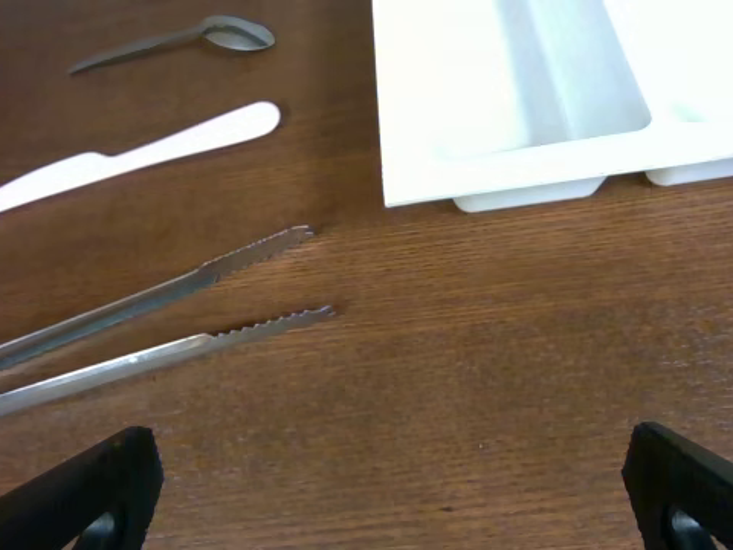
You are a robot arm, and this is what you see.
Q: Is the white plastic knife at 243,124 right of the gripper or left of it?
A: Left.
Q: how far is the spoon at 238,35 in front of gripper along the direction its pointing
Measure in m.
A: 0.250 meters.
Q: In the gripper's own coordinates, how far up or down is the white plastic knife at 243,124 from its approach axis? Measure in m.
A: 0.030 meters up.
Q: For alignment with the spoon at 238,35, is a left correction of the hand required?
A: Yep.
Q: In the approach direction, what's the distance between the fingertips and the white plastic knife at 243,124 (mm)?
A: 193 millimeters.
